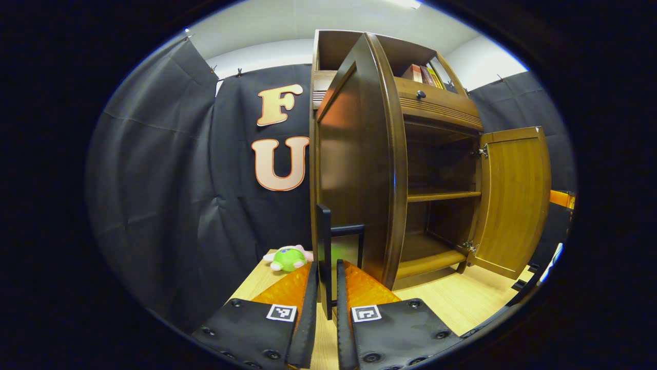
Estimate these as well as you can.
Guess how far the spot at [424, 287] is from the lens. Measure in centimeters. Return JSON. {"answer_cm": 34.8}
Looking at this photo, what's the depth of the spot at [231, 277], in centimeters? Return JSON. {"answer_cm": 80.2}
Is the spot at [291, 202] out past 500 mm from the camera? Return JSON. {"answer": true}
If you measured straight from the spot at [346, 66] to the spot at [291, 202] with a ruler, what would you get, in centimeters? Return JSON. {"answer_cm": 79.7}
